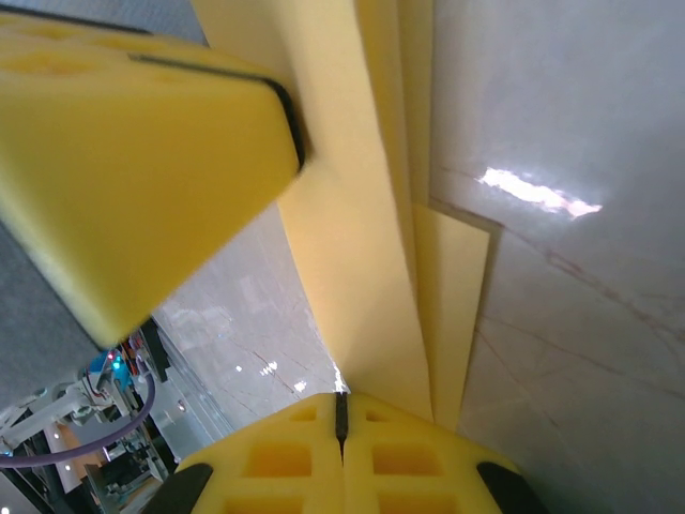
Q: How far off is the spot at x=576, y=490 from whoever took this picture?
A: About 56 mm from the camera.
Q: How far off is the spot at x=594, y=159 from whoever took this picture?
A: About 37 mm from the camera.
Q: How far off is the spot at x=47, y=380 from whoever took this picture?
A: About 59 mm from the camera.
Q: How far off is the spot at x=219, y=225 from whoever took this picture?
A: About 60 mm from the camera.
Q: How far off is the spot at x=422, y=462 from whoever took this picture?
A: About 69 mm from the camera.
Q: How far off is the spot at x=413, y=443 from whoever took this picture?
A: About 69 mm from the camera.
